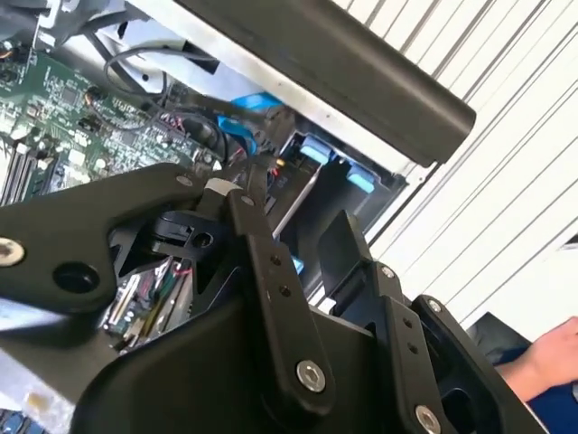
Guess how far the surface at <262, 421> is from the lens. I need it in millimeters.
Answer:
about 62 mm
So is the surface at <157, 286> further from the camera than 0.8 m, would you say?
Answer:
no
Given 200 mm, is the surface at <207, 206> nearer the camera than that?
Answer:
yes
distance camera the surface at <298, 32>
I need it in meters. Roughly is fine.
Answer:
about 0.16 m
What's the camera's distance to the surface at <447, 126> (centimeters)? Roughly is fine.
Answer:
about 18 cm
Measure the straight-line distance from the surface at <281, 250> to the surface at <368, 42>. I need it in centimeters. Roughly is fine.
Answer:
about 12 cm
